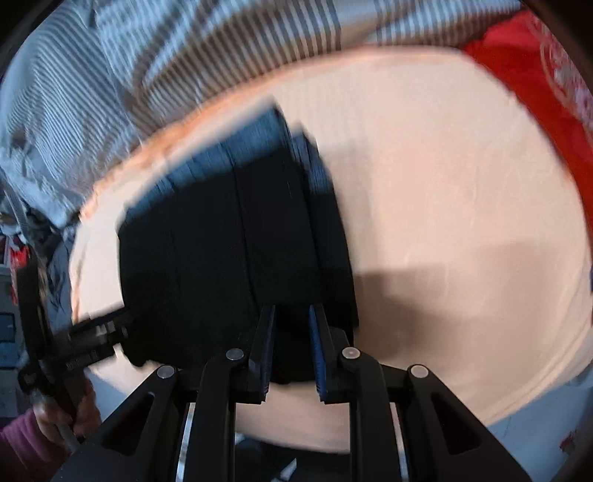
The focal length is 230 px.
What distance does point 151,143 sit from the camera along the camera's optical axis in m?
0.340

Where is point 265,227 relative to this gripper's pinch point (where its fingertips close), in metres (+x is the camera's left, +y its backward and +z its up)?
(0.019, -0.022, 0.052)

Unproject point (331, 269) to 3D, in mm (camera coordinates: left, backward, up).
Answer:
(-25, -145, -12)

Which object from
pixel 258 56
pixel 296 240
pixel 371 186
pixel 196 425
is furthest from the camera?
pixel 258 56

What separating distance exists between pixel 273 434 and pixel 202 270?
0.195 m

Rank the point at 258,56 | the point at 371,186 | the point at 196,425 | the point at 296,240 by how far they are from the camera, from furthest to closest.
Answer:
the point at 258,56, the point at 371,186, the point at 296,240, the point at 196,425

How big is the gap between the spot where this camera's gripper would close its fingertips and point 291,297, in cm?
1.4

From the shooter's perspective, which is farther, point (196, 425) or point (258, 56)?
point (258, 56)

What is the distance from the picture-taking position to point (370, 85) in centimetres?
20.9

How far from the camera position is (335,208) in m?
0.154

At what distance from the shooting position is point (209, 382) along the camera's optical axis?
0.061m

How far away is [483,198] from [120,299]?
1.648ft

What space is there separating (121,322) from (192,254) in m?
0.115

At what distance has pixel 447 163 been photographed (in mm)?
165

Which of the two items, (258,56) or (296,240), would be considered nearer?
(296,240)

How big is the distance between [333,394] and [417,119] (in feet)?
0.809

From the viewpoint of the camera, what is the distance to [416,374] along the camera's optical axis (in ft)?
0.206

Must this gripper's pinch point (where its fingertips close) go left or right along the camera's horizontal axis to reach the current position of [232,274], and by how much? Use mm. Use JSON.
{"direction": "left", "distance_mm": 43}

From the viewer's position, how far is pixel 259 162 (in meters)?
0.163

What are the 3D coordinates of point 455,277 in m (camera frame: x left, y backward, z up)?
(-0.131, -0.149, -0.021)

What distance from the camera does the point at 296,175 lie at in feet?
0.501

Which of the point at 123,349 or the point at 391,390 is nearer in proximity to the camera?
the point at 391,390

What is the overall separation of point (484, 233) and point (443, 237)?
0.042 metres

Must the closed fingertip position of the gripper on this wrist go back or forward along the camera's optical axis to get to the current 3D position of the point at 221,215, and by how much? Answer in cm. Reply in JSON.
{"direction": "forward", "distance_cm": 3.5}

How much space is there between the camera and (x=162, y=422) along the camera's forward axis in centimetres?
4.3

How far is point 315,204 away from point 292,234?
0.028m

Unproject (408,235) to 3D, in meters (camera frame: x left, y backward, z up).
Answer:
(-0.094, -0.169, 0.012)
